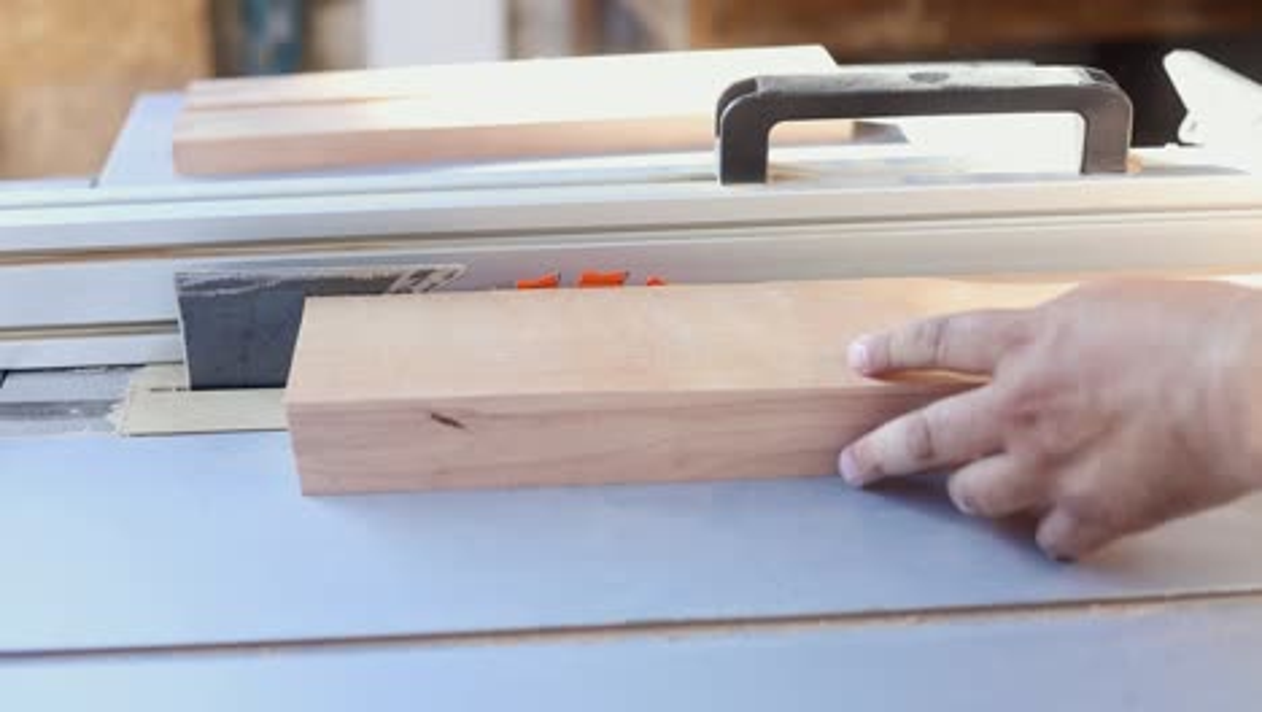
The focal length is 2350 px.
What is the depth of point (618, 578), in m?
1.04
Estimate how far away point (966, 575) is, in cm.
104.1
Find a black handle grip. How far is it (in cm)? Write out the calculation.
Pixel: (920, 101)
Opposite edges: (715, 117), (1125, 101)
Span in the image = √((1125 − 715)² + (117 − 101)²) = 410 px
Physical span ≈ 21.0 cm
Distance = focal length × physical span ÷ span in the image = 2350 × 21.0 ÷ 410 = 120.4 cm
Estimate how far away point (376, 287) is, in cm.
119.1
